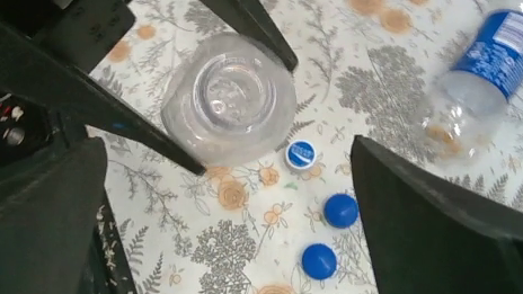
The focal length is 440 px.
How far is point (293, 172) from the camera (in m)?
0.423
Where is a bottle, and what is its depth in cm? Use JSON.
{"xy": [463, 110], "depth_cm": 40.6}
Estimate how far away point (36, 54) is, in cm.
15.2
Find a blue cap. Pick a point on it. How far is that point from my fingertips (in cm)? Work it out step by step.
Where the fingertips would meet: at (228, 147), depth ≈ 14.9 cm
Blue cap: at (318, 257), depth ≈ 38.0 cm
Forward = object depth - fingertip depth = 38.0 - 14.9 = 23.1 cm
Right of the fingertips ≈ 7.5 cm
Down from the fingertips ≈ 12.5 cm
Total distance = √(forward² + right² + down²) = √(23.1² + 7.5² + 12.5²) = 27.3 cm
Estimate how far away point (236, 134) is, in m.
0.194
